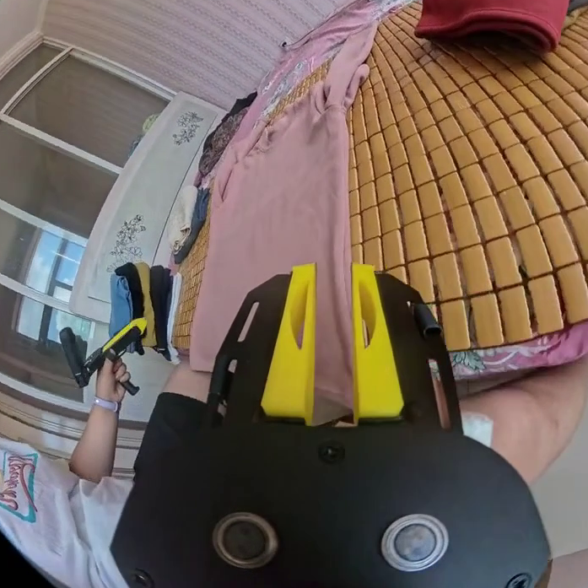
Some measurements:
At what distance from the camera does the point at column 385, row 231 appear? 8.8 in
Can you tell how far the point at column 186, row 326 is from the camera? 27.7 in
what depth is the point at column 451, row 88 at 6.8 in
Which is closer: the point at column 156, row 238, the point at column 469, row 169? The point at column 469, row 169
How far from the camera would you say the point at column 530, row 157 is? 4.3 in
